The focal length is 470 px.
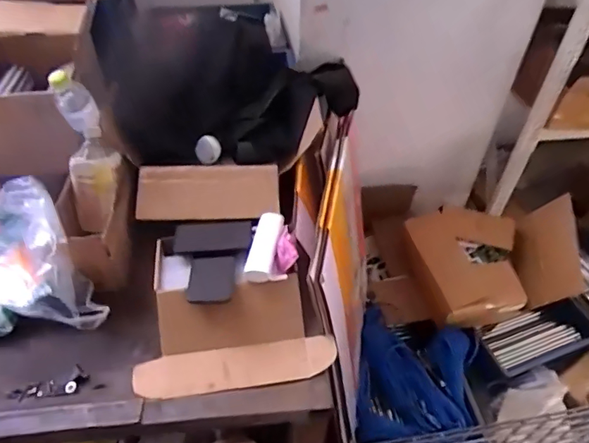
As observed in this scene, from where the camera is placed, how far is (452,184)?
194.3 cm

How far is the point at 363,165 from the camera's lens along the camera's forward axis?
6.340ft

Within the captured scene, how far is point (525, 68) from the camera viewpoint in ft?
5.283

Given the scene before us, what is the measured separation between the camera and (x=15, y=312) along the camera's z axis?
2.793 ft

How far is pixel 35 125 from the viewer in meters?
0.937

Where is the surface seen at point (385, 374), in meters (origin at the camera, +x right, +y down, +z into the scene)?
(0.269, 0.454, 1.409)

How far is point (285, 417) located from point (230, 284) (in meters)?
0.241

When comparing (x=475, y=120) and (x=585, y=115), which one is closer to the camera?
(x=585, y=115)

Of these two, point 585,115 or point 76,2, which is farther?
point 585,115

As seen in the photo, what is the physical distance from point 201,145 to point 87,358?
472 mm

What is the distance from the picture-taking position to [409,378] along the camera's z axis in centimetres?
138.7

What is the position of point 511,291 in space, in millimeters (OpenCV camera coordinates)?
(671, 216, 1462)

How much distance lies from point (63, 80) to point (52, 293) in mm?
409

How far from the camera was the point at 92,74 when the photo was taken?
3.530ft

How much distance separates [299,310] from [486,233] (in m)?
0.988

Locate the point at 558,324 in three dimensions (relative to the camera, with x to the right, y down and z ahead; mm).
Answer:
(920, 360, 1652)

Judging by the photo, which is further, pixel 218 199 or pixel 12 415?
pixel 218 199

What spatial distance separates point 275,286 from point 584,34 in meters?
1.148

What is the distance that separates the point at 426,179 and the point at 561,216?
562mm

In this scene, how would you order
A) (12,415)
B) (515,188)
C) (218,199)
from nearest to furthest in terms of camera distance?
(12,415) < (218,199) < (515,188)

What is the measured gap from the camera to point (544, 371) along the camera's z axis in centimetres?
147.4

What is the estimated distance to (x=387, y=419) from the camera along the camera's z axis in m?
1.414

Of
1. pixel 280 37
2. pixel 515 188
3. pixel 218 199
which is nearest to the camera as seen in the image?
pixel 218 199
